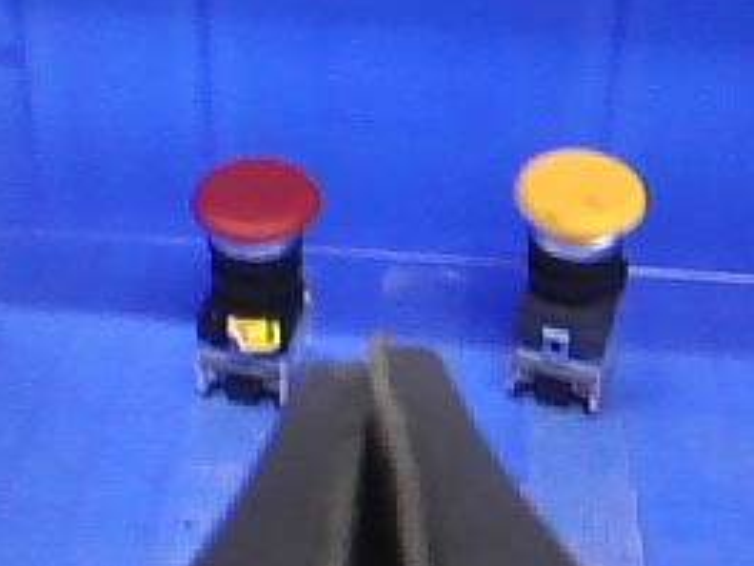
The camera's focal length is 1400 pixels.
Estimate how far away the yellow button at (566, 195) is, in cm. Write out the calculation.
True size ≈ 3.8 cm
Endpoints: (518, 195), (646, 195)
Size in pixels = 646 - 518 = 128 px
Distance from the camera = focal length · true size / size in pixels = 1400 · 3.8 / 128 = 41.6 cm
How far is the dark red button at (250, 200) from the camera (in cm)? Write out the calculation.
True size ≈ 3.8 cm
Endpoints: (195, 200), (321, 200)
Size in pixels = 321 - 195 = 126 px
Distance from the camera = focal length · true size / size in pixels = 1400 · 3.8 / 126 = 42.2 cm
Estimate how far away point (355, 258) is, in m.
0.516
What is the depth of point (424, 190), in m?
0.502
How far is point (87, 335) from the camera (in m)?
0.478
